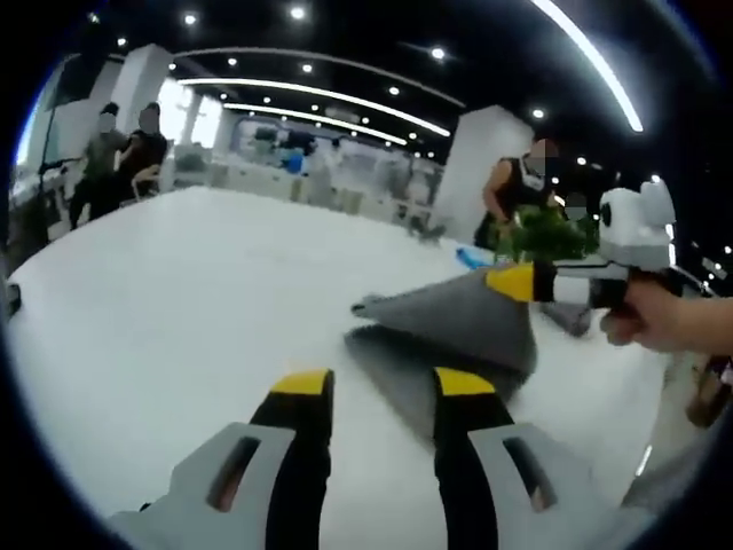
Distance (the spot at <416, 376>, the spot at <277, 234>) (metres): 0.573
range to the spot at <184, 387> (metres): 0.150
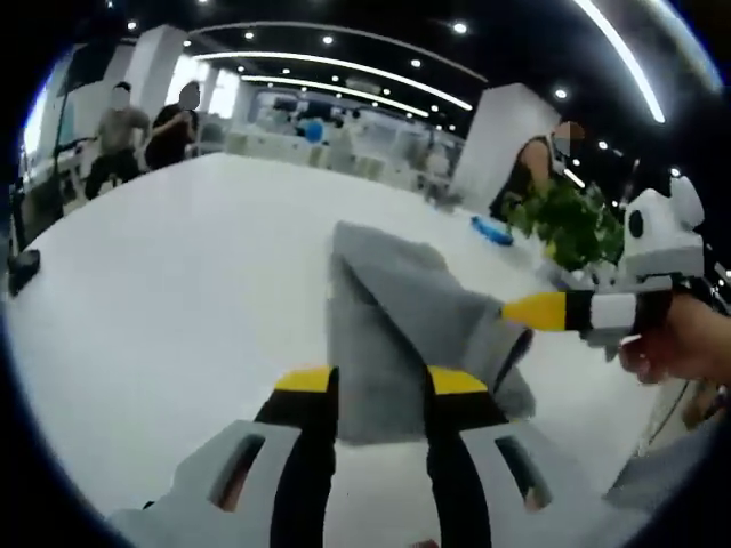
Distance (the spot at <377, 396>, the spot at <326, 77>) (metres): 5.652
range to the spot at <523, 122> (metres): 2.454
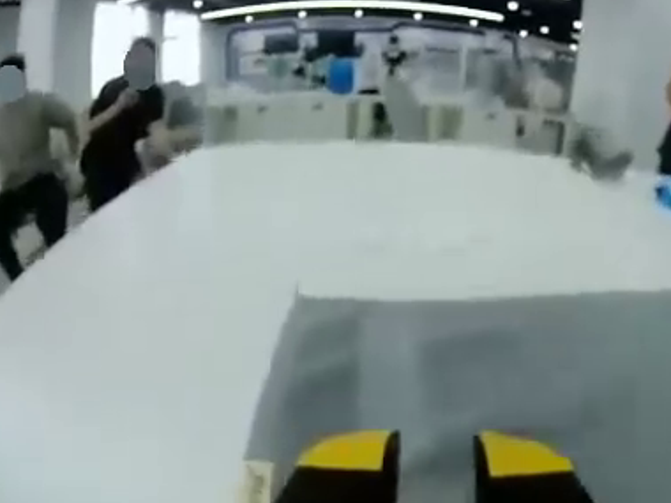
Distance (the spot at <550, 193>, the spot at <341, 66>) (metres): 2.637
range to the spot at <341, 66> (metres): 2.804
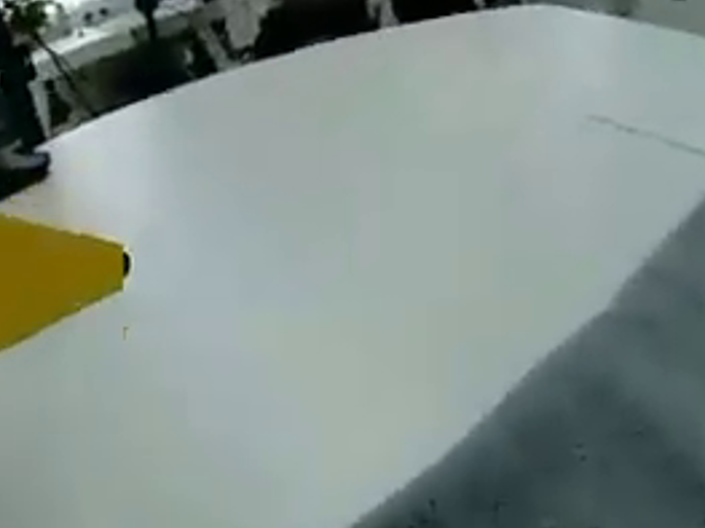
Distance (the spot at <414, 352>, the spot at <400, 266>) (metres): 0.059
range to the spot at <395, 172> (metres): 0.350
